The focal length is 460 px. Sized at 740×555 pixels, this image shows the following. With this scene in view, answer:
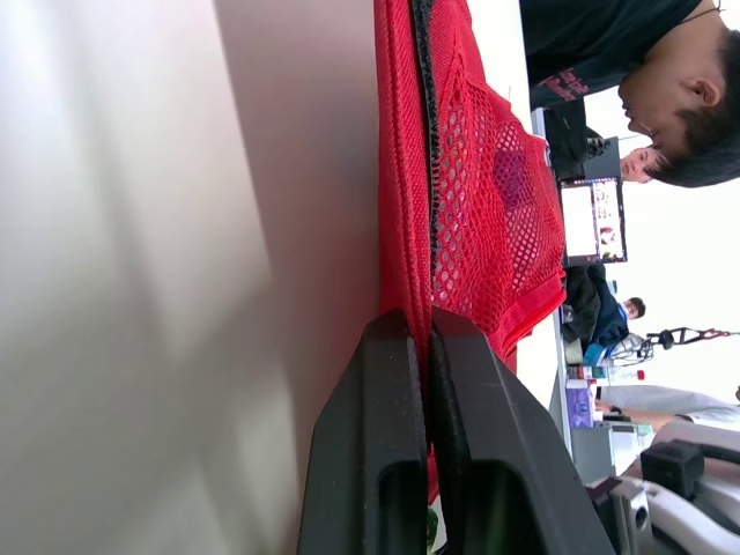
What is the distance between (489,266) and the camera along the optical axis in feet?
0.472

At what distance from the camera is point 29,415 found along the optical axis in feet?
0.212

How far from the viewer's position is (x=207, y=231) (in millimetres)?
87

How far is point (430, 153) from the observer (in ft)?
0.296

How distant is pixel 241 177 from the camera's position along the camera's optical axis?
3.73 inches

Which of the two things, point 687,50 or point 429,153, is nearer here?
point 429,153

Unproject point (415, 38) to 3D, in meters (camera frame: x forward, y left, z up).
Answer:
(0.086, -0.008, 0.046)

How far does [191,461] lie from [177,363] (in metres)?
0.017

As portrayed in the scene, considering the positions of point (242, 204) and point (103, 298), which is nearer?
point (103, 298)

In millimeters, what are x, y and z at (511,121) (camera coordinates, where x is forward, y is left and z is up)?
(189, -57, 67)

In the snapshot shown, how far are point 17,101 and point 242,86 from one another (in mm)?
44

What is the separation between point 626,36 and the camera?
31.20 inches

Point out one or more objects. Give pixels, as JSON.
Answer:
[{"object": "red fabric", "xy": [461, 172]}]

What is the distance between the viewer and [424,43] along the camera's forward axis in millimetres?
89

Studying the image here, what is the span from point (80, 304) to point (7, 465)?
2.4 centimetres

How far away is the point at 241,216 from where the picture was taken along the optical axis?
0.306 feet
